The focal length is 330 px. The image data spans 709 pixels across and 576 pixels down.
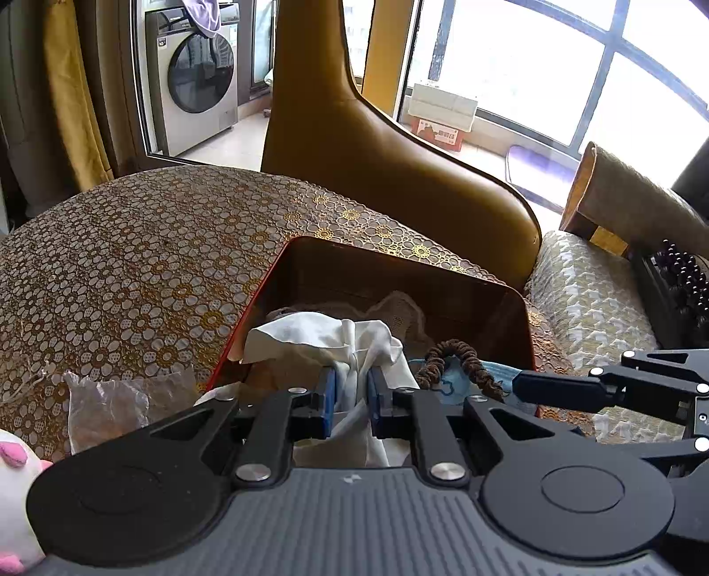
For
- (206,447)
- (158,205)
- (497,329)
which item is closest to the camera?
(206,447)

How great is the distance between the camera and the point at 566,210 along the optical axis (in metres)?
0.644

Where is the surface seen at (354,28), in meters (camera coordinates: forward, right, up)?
(1.777, 0.020, 1.877)

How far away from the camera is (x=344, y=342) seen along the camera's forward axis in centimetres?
16.2

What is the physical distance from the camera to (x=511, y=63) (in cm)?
158.4

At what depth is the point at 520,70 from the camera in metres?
1.593

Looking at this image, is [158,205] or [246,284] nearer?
[246,284]

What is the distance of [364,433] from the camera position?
0.408 ft

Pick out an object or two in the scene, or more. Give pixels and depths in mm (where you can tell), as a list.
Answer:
- clear plastic bag (111, 399)
- red box (523, 310): 215 mm
- white cloth (319, 337): 164 mm
- scrunchie (457, 359): 199 mm
- mask (448, 386): 187 mm
- cushioned seat (590, 310): 394 mm

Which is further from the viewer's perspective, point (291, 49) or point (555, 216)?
point (555, 216)

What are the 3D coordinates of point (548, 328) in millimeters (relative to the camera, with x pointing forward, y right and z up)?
(291, 199, -33)

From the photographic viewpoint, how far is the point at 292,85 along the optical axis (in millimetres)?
561

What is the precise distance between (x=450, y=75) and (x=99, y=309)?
2341 millimetres

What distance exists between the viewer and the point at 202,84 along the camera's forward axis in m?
1.361

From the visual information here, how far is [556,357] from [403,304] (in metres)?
0.166

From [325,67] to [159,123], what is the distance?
1.207 meters

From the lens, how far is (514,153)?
1905mm
